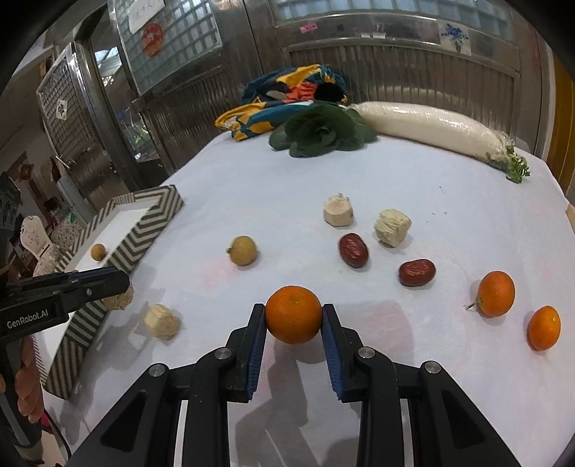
Prompt: If a scanner moves across this frame left to right, which of the white radish or the longan gets scanned earlier?
a) the longan
b) the white radish
Response: a

Prompt: In top-left-origin pixel coordinates, would checking whether the y of the longan is below the y of the white radish numerically return true?
a) yes
b) no
Response: b

Prompt: If this shot were printed on clear film and looked at from the back, would the longan appear on the left or right of the white radish?
a) left
b) right
Response: b

Prompt: With a dark bar growing down from the image's top, would the longan stay uncovered longer than the white radish?
a) yes
b) no
Response: a

